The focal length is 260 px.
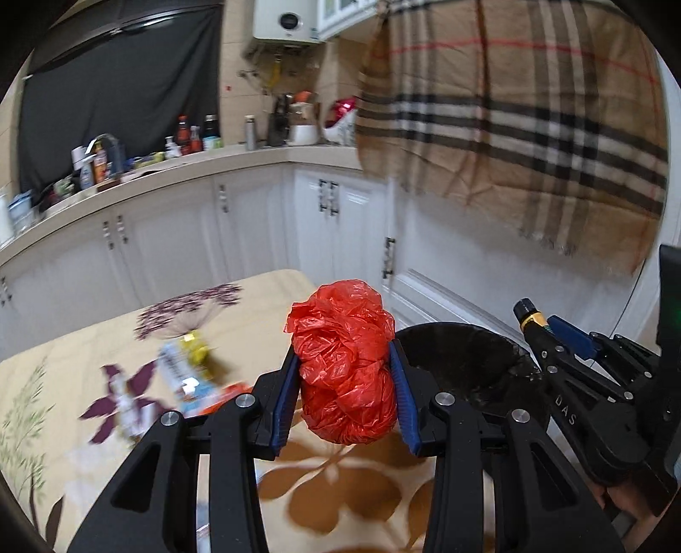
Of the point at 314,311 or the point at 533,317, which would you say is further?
the point at 533,317

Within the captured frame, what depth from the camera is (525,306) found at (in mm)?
181

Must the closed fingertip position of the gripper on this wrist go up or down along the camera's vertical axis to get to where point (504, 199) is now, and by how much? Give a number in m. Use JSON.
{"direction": "up", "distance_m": 0.170}

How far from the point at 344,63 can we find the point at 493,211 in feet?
4.220

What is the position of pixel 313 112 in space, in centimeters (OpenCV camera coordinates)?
(-15.5, -86.7, 108.8)

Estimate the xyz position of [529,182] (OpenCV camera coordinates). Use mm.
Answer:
(274, -153, 291)

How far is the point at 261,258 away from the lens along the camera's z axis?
1.152 meters

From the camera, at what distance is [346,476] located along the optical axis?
0.150 meters

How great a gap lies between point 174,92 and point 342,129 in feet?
3.643

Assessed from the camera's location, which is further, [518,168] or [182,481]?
[518,168]

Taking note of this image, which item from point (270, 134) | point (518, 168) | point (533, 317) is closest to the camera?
point (533, 317)

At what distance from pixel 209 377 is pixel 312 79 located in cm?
166.1

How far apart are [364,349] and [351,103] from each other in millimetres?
1141

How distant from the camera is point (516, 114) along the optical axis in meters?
0.258

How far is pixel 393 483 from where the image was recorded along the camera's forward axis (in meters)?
0.144

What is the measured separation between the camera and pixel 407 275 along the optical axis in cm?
66.9

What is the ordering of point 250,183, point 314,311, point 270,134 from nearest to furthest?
point 314,311
point 250,183
point 270,134

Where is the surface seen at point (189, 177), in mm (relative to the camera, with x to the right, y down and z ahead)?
(-574, -404, 786)

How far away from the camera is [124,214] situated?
69.5 centimetres

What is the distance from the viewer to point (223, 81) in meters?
1.039

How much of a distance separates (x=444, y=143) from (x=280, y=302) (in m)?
0.381

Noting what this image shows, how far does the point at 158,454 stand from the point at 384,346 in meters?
0.098

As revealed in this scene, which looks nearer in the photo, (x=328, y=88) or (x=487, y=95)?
(x=487, y=95)

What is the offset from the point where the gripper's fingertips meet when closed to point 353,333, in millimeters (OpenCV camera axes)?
(4, -14, -18)

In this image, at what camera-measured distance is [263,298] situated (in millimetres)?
337

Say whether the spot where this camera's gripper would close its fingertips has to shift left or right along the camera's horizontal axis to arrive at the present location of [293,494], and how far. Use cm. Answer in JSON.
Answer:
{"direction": "left", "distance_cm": 3.5}

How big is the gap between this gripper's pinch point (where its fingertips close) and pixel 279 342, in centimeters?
15.7
